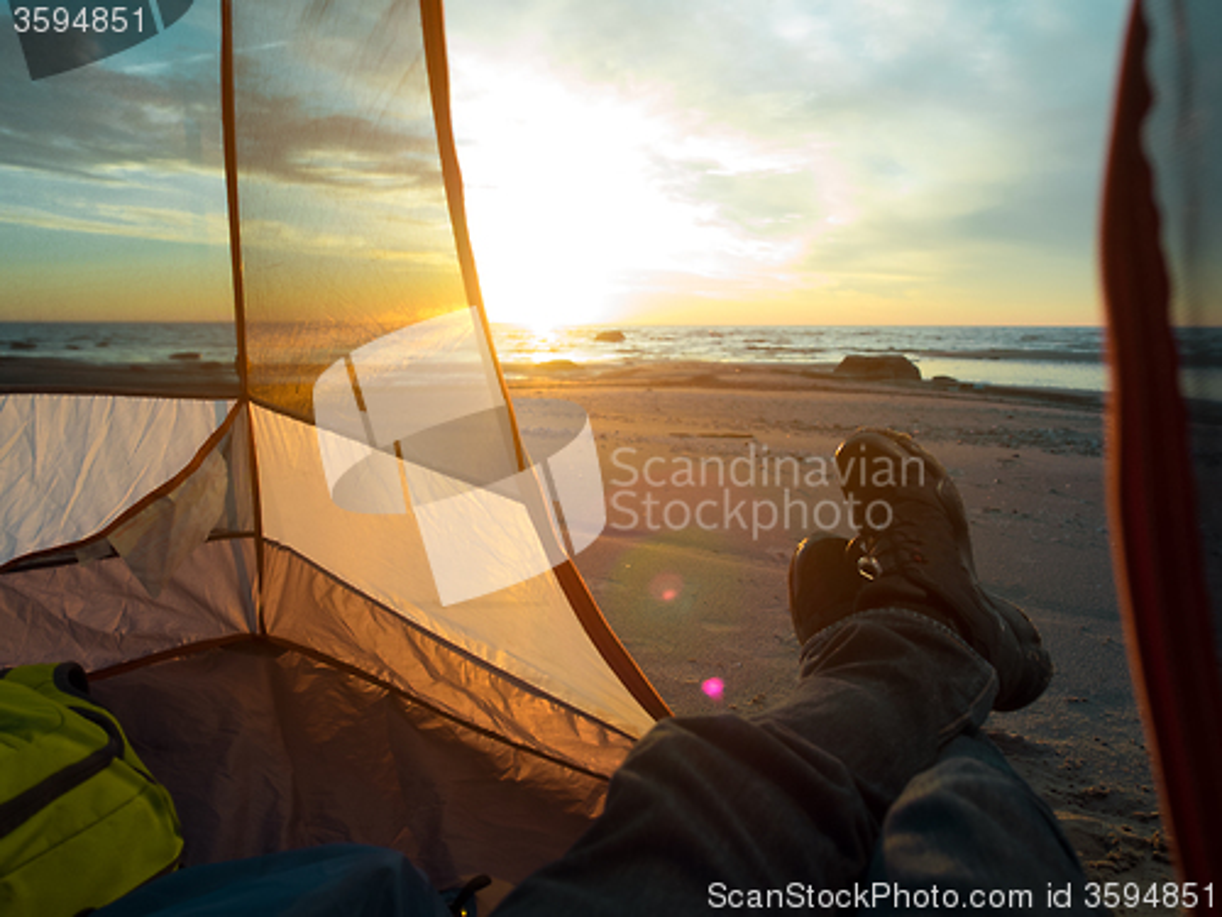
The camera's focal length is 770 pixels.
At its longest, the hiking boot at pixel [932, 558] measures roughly 10.6 inches.
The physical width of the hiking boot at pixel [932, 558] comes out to 4.6 inches.
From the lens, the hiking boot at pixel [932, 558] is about 24.8 inches away.
